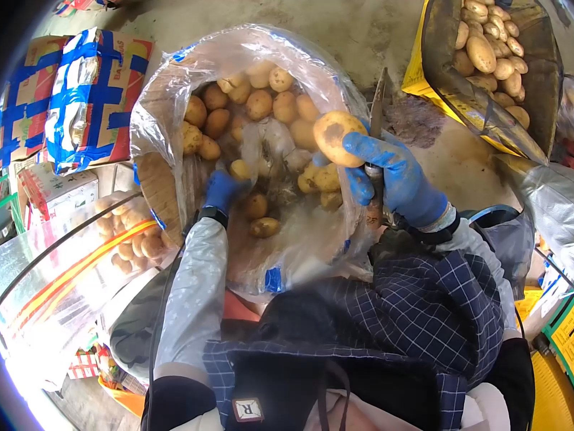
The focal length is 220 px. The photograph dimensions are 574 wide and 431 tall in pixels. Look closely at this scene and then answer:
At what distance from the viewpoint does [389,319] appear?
19.1cm

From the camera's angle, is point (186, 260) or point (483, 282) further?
point (186, 260)

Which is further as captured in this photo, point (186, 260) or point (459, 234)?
point (186, 260)

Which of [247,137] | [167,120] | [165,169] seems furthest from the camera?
[247,137]

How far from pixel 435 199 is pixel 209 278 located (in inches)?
13.01

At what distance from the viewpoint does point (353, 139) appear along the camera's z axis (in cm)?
20.2

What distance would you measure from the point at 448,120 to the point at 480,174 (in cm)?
21.2

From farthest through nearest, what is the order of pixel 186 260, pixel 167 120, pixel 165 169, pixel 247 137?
pixel 247 137 > pixel 165 169 > pixel 167 120 > pixel 186 260

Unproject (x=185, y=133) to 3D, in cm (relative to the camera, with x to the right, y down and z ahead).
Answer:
(-23.5, -18.4, 44.0)

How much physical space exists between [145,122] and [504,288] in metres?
0.646

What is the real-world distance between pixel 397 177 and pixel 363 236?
19.5 centimetres

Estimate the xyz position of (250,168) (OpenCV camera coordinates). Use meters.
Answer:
(-0.090, -0.112, 0.523)

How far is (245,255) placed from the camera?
490 mm

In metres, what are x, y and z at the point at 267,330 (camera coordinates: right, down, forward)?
(-0.040, 0.212, 0.372)

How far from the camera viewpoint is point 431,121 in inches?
17.29

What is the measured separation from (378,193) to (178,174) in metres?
0.403

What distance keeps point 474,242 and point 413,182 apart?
0.450 feet

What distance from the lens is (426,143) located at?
18.87 inches

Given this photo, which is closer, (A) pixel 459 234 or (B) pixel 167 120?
(A) pixel 459 234

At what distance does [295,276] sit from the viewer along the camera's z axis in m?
0.364

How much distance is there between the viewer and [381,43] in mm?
403

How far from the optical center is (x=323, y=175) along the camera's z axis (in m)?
0.461

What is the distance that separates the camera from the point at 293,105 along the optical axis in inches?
18.54
